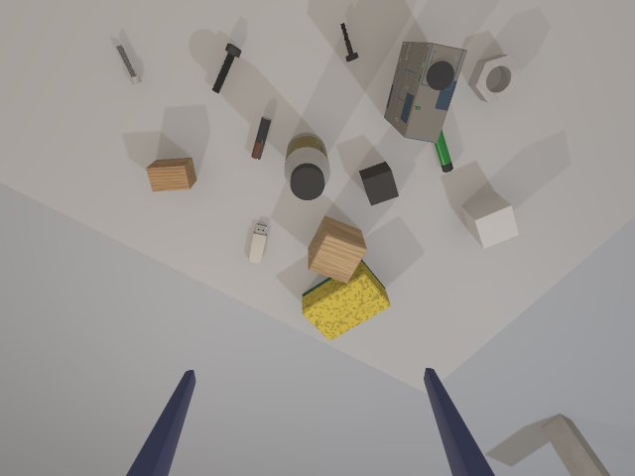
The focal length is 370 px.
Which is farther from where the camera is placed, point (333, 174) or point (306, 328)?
point (306, 328)

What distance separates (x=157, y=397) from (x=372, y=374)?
922 mm

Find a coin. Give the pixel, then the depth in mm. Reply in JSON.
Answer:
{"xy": [440, 75], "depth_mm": 291}

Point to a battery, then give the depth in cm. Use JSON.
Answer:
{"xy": [261, 138], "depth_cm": 39.2}

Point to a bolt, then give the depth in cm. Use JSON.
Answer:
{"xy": [226, 65], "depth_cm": 36.0}

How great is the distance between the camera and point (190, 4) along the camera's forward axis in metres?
0.343

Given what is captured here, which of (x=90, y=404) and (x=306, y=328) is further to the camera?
(x=90, y=404)

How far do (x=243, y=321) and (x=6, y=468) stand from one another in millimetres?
1494

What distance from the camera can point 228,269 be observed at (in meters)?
0.480

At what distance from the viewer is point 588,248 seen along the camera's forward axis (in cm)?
48.4

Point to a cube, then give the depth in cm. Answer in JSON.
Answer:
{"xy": [379, 183], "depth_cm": 39.9}

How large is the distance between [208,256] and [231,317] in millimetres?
989

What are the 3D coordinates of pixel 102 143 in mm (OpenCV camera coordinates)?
(-230, -101, 399)

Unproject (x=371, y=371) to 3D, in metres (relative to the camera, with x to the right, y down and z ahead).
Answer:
(0.226, 0.559, 1.563)

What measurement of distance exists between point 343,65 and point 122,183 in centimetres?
27.5

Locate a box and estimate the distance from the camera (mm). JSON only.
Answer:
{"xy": [415, 93], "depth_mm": 303}

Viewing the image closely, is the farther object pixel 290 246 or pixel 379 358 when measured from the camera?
pixel 379 358

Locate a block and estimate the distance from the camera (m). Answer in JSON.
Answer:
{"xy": [335, 250], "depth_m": 0.415}

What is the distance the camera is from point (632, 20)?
14.24 inches

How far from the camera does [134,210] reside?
43.8cm

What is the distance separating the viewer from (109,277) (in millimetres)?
1298

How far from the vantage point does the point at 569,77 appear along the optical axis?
38.5 cm

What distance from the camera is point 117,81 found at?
1.219 ft
